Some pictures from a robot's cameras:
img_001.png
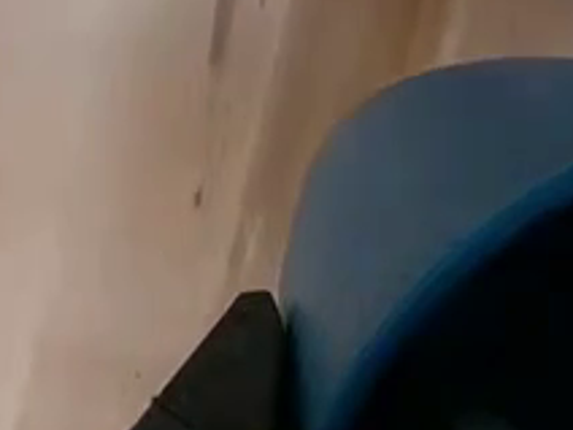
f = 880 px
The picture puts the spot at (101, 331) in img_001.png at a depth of 8.8 inches.
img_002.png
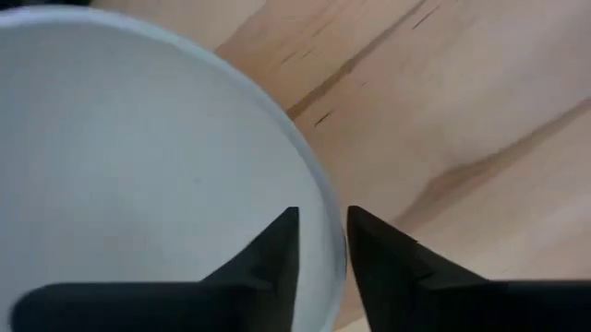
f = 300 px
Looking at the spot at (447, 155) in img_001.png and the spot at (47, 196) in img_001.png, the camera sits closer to the spot at (447, 155) in img_001.png.
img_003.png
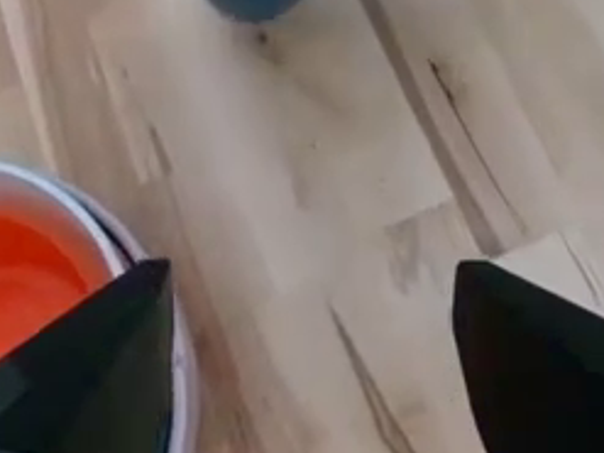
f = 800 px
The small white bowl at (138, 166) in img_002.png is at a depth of 5.9 inches.
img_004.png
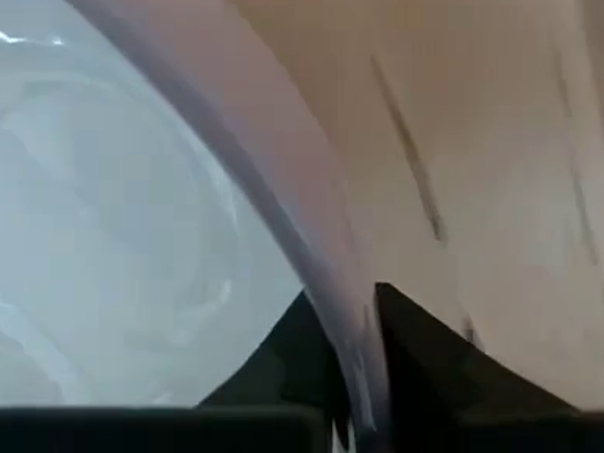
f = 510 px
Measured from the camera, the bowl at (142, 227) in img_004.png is 6.2 inches away.
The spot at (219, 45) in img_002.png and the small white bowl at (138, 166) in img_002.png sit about 2.8 inches from each other.
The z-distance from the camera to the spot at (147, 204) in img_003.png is 15.1 inches.
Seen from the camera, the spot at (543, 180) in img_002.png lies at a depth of 6.1 inches.
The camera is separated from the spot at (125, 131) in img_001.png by 8.4 inches.
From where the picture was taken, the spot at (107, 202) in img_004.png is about 6.1 inches away.
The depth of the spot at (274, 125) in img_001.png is 8.6 inches.
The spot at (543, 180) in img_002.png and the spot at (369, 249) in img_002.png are 5.2 inches apart.
